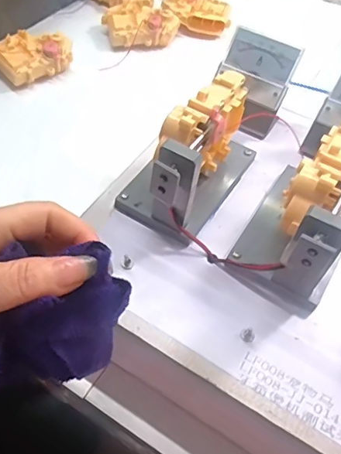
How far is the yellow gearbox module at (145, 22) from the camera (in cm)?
64.3
